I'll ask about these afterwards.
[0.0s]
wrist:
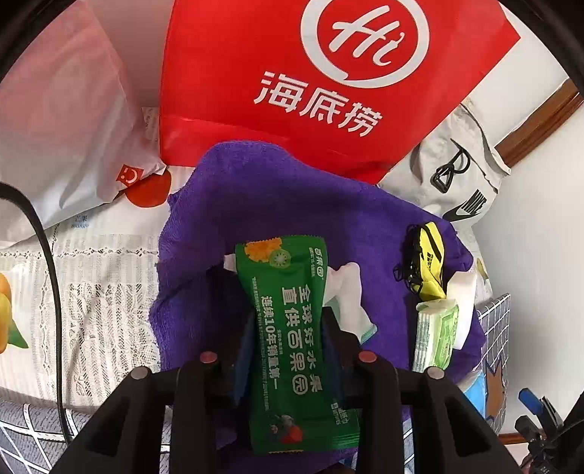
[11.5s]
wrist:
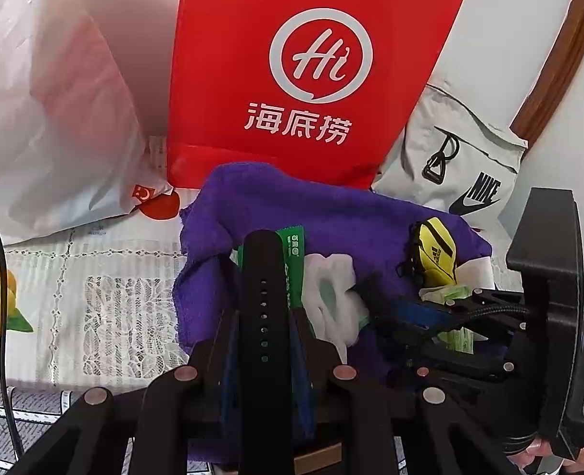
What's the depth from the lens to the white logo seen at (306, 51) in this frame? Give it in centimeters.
roughly 19.3 cm
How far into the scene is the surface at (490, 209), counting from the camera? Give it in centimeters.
roughly 40.9 cm
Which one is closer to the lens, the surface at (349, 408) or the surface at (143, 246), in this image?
the surface at (349, 408)
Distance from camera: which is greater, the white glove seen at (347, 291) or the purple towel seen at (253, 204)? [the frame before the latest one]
the purple towel
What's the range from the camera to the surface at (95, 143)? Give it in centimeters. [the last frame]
roughly 16.1 cm
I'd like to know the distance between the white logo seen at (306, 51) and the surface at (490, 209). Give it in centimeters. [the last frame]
roughly 39.4 cm
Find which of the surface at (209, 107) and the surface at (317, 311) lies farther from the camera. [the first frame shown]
the surface at (209, 107)
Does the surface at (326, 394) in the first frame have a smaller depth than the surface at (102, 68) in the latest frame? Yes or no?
yes
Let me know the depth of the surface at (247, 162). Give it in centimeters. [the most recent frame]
roughly 26.3 cm
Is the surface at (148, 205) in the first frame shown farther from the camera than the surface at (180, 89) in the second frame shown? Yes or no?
no
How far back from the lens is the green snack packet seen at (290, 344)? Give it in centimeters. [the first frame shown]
roughly 10.3 cm
